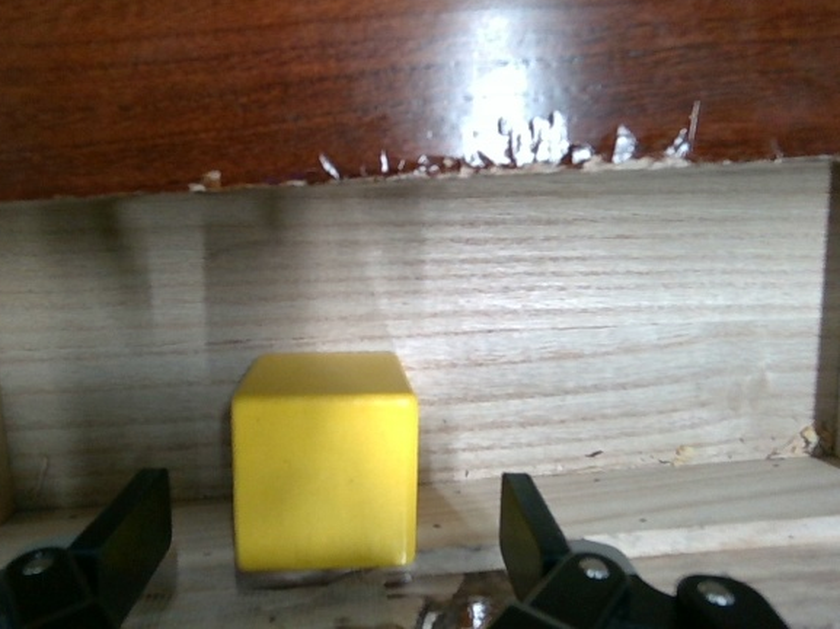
What lateral offset separates the block at (326, 462) from the gripper's fingertips?
-> Left by 0.003 metres.
need the TCP aimed at the block at (326, 462), camera frame up or down?
(A) up (B) down
-> A
Depth to the block at (326, 462), please.
(A) 0.152 metres (B) 0.293 metres
-> A
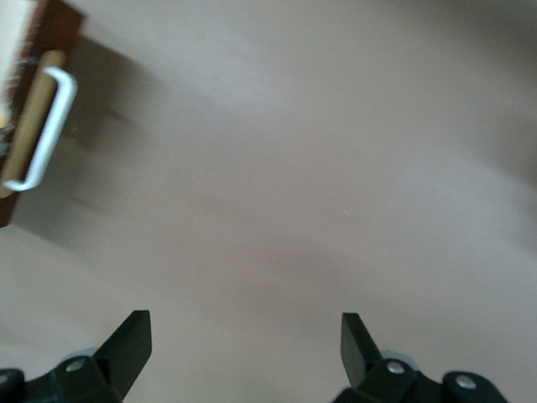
What lateral offset separates the handle at (46, 127) from the gripper's fingertips?
(A) left by 0.284 metres (B) right by 0.284 metres
-> A
need the TCP aimed at the handle at (46, 127), camera frame up or down?
(A) up (B) down
-> A
Depth to the handle at (46, 127), please.
(A) 0.216 metres (B) 0.427 metres (C) 0.843 metres (D) 0.110 metres
-> B
